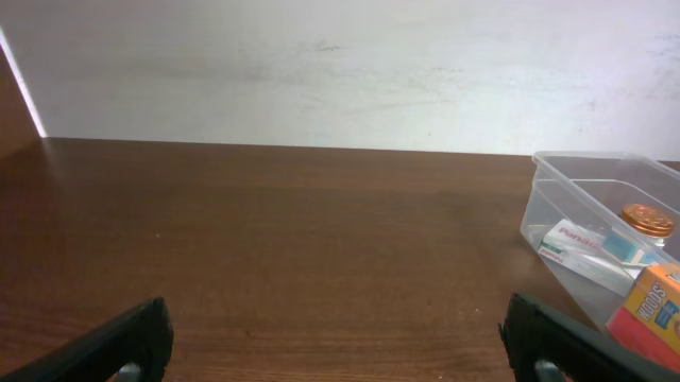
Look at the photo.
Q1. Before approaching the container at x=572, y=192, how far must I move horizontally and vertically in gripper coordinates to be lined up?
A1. 226 millimeters to the right; 75 millimeters down

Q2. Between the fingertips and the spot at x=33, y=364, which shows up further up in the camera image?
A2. the fingertips

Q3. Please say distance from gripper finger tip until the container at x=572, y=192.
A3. 330 millimeters

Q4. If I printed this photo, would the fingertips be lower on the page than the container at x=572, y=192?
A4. yes

